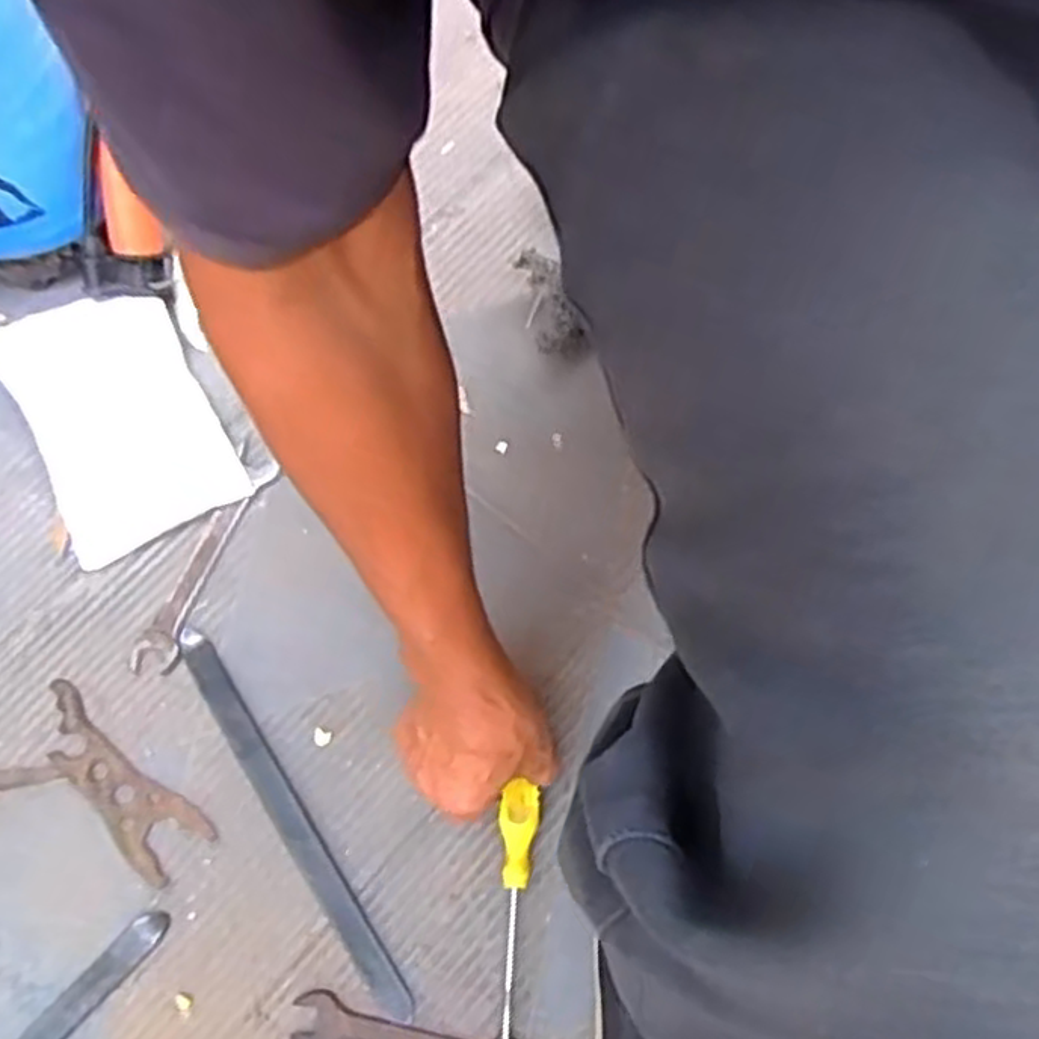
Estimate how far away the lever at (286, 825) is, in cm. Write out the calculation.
Opposite edges: (184, 634), (408, 1021)
Actual size across the view ≈ 28.9 cm
Size in pixels = √((408 − 184)² + (1021 − 634)²) = 447 px
Focal length ≈ 970 px
Depth = focal length × actual size / size in pixels = 970 × 28.9 / 447 = 62.7 cm
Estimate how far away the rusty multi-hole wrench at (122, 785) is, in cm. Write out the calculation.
Opposite edges: (52, 681), (214, 842)
Actual size across the view ≈ 15.0 cm
Size in pixels = √((214 − 52)² + (842 − 681)²) = 228 px
Depth = focal length × actual size / size in pixels = 970 × 15.0 / 228 = 63.8 cm
